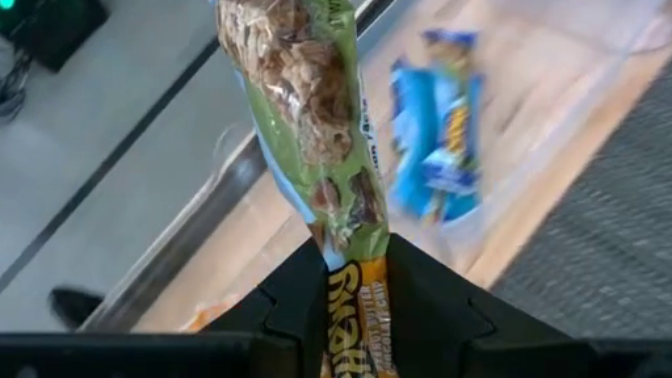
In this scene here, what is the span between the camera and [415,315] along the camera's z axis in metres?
0.08

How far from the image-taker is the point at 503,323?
0.207 ft

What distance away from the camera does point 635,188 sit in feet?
0.90

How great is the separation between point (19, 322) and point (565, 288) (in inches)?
79.36

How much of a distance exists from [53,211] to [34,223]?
11.0 cm

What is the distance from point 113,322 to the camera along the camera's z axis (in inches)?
13.73

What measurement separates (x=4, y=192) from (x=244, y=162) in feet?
7.39

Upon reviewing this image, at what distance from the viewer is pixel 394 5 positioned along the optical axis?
0.40 metres

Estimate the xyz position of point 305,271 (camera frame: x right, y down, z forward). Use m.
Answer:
(-0.006, 0.016, 0.082)

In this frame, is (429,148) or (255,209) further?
(255,209)

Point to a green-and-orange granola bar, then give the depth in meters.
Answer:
[303,97], 0.085 meters

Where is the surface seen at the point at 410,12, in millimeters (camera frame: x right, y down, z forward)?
(69, -166, 399)

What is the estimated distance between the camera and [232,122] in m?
1.63

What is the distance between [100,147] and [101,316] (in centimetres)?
177.0

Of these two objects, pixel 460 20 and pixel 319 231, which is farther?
pixel 460 20

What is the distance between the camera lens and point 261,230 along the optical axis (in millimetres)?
355

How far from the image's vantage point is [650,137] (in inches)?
11.11

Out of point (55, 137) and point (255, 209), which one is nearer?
point (255, 209)
